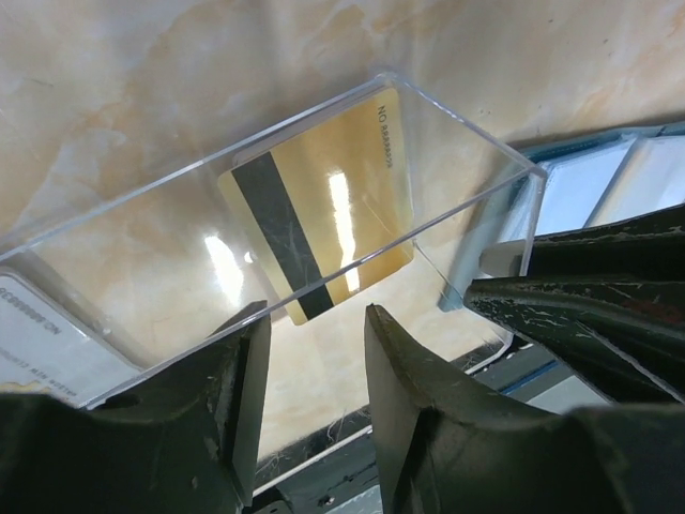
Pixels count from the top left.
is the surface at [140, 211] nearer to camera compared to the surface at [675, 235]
No.
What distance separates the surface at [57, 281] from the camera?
13.9 centimeters.
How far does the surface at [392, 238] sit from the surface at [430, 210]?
3.1 centimeters.
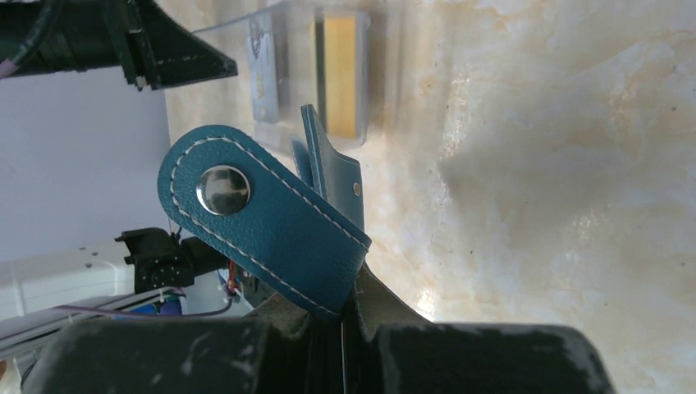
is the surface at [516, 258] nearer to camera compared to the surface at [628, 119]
No.
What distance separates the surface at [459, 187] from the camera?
25.1 centimeters.
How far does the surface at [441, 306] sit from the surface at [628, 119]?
18.1 centimeters.
